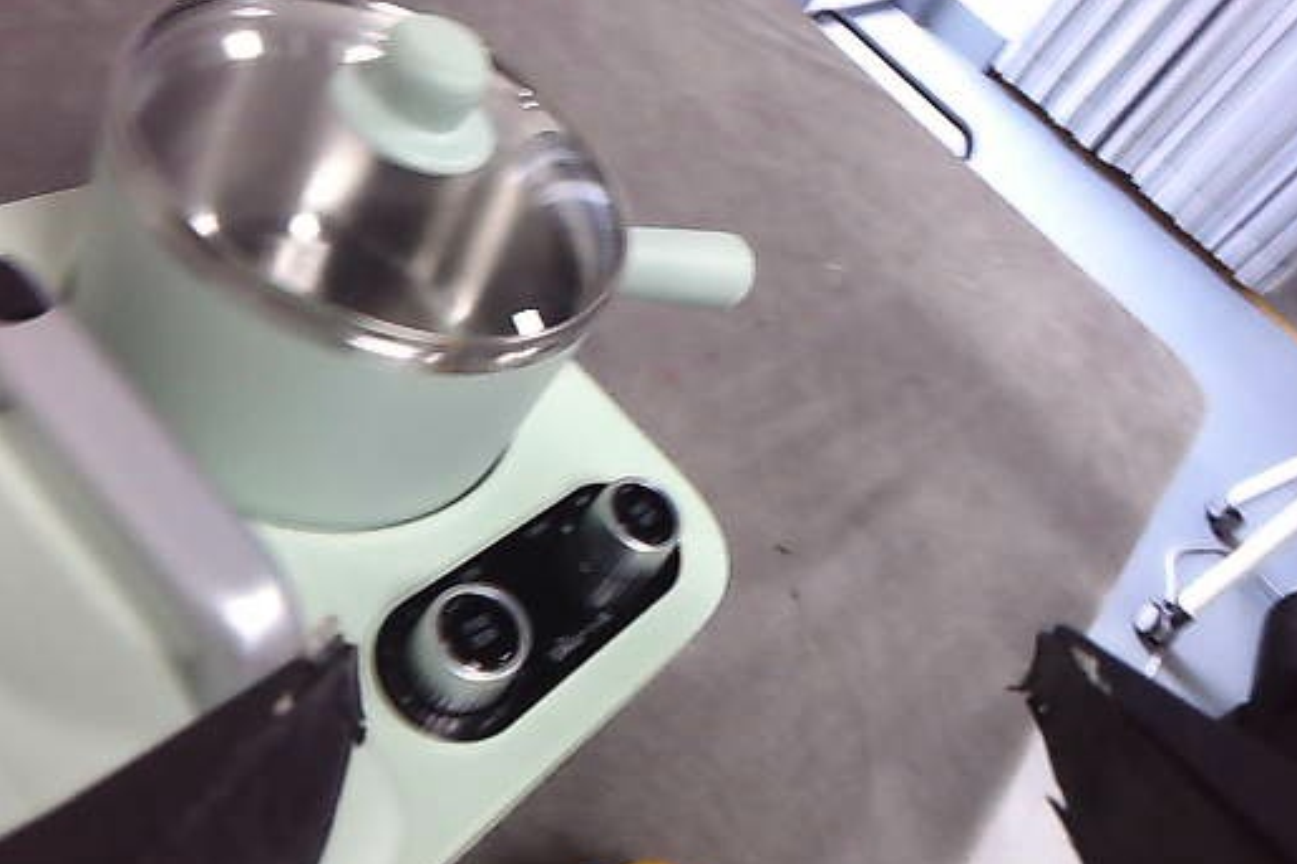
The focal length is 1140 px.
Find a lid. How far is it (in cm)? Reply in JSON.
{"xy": [331, 147], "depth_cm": 34.0}
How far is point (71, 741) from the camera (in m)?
0.258
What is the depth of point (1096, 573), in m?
0.663
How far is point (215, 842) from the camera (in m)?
0.094
